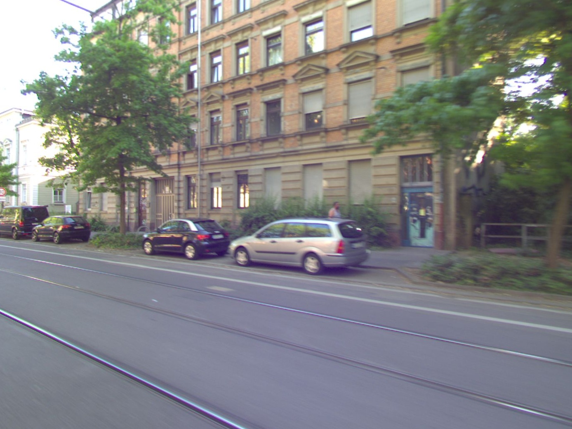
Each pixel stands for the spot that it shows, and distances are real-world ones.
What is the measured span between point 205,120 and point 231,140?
244cm

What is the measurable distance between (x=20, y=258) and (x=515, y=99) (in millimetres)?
14786

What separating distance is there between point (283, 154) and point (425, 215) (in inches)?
274

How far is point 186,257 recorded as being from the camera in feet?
46.4

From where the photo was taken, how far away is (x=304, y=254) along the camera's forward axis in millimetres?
11231

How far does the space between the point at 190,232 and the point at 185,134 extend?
15.2 feet

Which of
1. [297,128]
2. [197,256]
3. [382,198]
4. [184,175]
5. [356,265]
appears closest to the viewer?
[356,265]

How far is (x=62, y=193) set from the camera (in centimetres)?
3928

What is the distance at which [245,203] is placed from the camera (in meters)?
19.8

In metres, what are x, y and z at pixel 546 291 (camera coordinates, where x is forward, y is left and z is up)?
(8.89, -5.13, -1.48)

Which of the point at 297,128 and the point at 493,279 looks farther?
the point at 297,128

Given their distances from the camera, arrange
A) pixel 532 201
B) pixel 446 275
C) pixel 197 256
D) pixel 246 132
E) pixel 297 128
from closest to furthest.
1. pixel 446 275
2. pixel 197 256
3. pixel 532 201
4. pixel 297 128
5. pixel 246 132

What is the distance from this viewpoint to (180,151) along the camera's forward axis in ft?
79.9

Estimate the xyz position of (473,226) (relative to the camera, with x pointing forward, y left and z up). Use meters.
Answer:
(16.11, -6.86, -0.41)

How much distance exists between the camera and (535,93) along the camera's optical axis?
930 centimetres

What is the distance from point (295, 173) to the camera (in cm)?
1955

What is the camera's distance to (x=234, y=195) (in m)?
21.9

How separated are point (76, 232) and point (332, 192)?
13091 mm

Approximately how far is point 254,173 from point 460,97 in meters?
12.3

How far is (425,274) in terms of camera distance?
11.1 m

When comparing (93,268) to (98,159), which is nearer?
(93,268)

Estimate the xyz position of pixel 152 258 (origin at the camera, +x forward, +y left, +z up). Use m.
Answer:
(15.20, 5.07, -1.64)

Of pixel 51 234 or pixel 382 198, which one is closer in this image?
pixel 382 198
